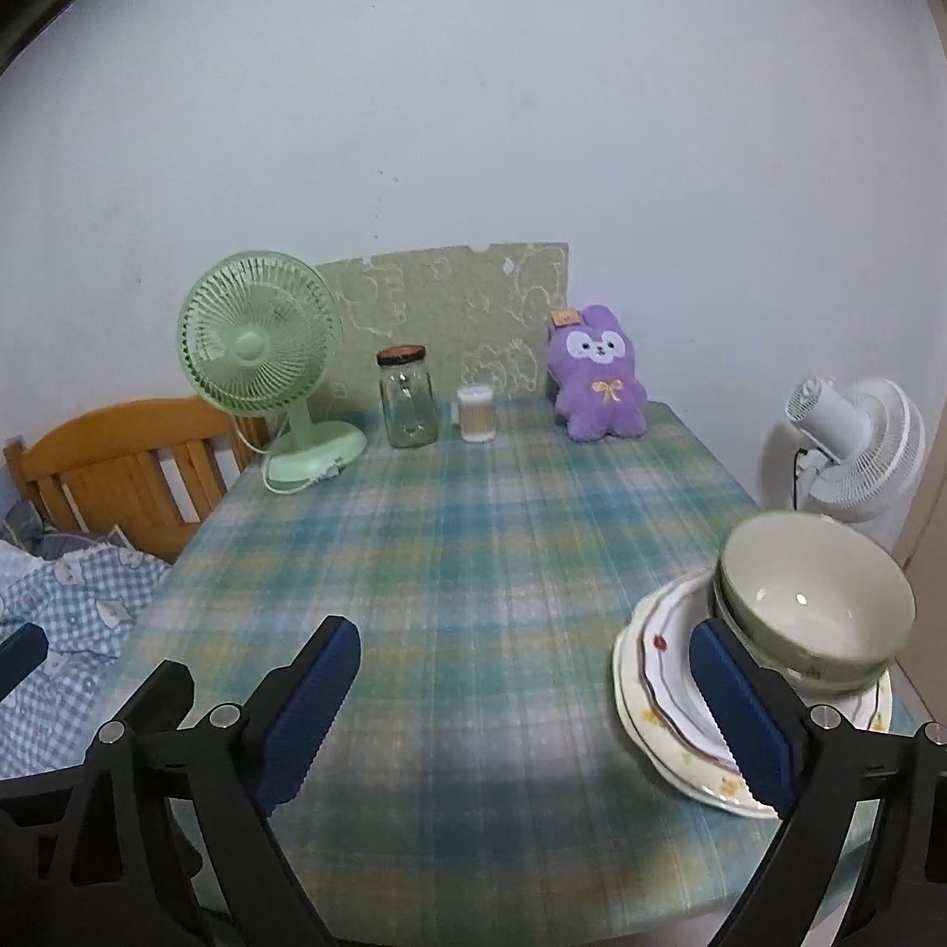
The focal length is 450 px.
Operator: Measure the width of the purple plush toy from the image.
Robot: around 12.0 cm
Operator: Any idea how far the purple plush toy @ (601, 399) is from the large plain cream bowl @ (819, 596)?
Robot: around 44.2 cm
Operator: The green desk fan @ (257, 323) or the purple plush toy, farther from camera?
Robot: the purple plush toy
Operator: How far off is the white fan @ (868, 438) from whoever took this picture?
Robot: around 61.9 cm
